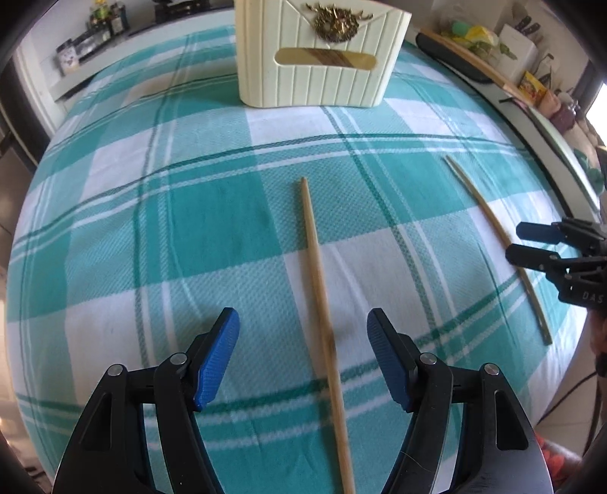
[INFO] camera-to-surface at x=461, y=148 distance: 21.5 centimeters
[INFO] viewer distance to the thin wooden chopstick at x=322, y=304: 13.0 centimeters
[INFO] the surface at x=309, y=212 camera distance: 15.2 centimeters
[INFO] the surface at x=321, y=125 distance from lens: 19.5 centimeters
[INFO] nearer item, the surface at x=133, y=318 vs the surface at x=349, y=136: the surface at x=133, y=318
